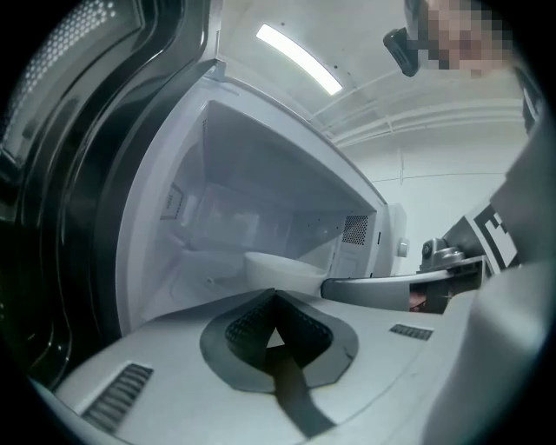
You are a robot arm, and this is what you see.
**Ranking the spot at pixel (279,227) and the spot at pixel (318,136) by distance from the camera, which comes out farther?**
the spot at pixel (279,227)

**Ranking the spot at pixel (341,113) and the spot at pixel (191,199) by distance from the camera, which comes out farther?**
the spot at pixel (341,113)

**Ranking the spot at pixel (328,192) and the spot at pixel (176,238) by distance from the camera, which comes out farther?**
the spot at pixel (176,238)

